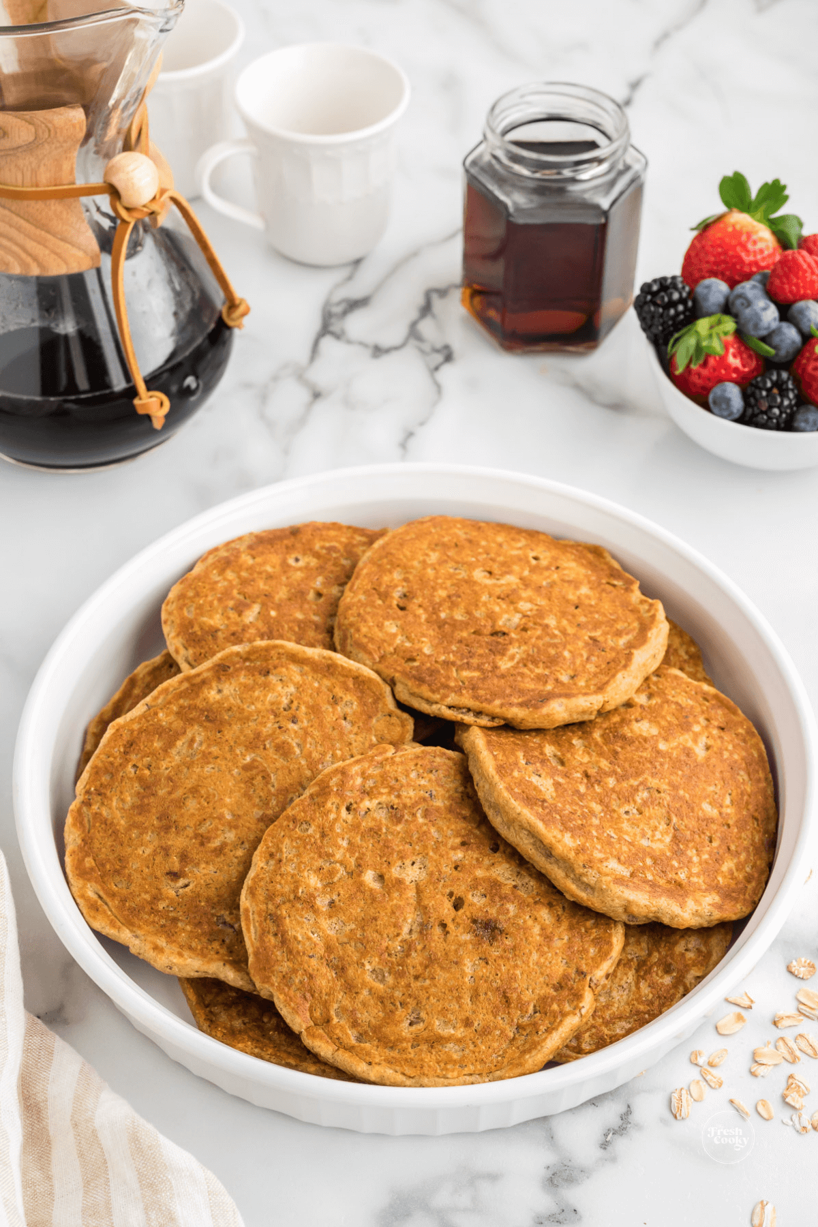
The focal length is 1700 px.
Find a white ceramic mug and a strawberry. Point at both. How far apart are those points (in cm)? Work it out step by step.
White ceramic mug: at (317, 148), depth ≈ 62.1 cm
Strawberry: at (741, 233), depth ≈ 59.3 cm
Difference across the image ≈ 15.4 cm
Depth difference = 62.1 - 59.3 = 2.8 cm
Straight-line distance = sqrt(difference across the image^2 + depth difference^2) = sqrt(15.4^2 + 2.8^2) = 15.7 cm
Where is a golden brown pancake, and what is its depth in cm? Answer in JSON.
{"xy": [414, 930], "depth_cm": 47.2}
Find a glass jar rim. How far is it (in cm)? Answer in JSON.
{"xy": [555, 110], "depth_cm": 62.4}
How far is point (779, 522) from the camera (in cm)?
59.9
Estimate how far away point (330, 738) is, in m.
0.51
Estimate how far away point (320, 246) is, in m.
0.67
